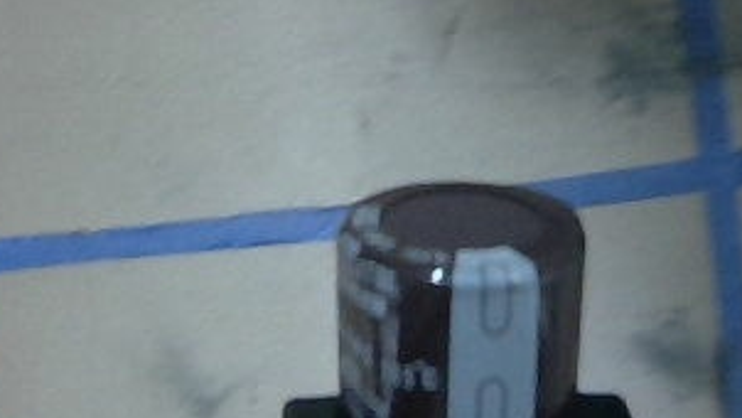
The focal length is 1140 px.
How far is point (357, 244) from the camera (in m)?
0.14
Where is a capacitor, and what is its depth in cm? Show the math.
Pixel: (458, 274)
Edges: (345, 413), (563, 413)
Size in the image = 563 - 345 = 218 px
Actual size ≈ 2.7 cm
Distance = focal length × actual size / size in the image = 1140 × 2.7 / 218 = 14.1 cm
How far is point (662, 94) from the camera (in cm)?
32.2
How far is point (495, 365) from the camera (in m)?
0.13
